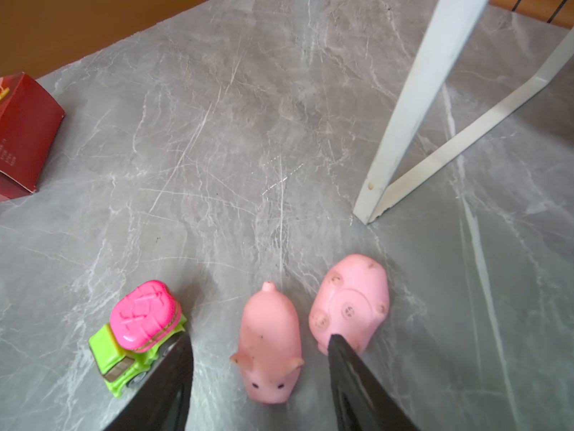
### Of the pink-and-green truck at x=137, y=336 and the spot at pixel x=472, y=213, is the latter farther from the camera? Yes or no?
Yes.

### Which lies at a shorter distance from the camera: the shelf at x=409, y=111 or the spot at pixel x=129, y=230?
The shelf at x=409, y=111, by the look of it.

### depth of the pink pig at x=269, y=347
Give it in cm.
The pink pig at x=269, y=347 sits about 11 cm away.

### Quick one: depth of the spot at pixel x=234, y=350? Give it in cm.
The camera is 13 cm from the spot at pixel x=234, y=350.

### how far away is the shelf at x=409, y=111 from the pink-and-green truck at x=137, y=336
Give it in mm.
Best guess: 147 mm.

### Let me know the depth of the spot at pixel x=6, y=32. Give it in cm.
27 cm.

